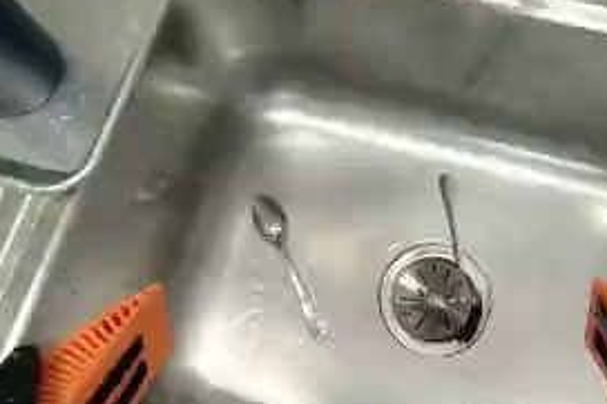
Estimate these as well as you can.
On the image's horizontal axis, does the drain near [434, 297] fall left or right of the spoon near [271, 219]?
right
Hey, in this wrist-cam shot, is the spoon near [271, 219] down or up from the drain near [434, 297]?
up
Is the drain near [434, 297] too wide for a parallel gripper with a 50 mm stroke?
yes
